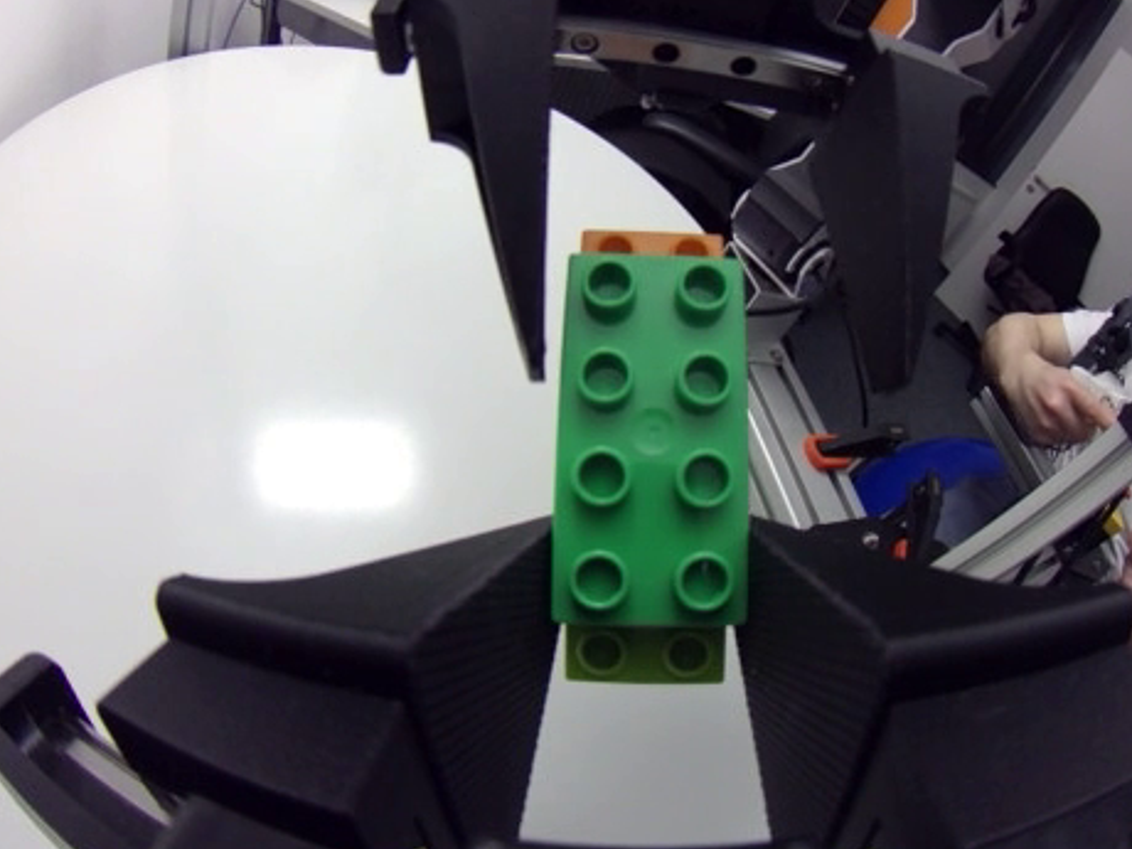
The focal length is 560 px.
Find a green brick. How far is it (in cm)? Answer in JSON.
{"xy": [650, 419], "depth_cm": 9.2}
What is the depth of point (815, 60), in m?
0.119
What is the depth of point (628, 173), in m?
0.706
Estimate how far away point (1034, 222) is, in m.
2.250
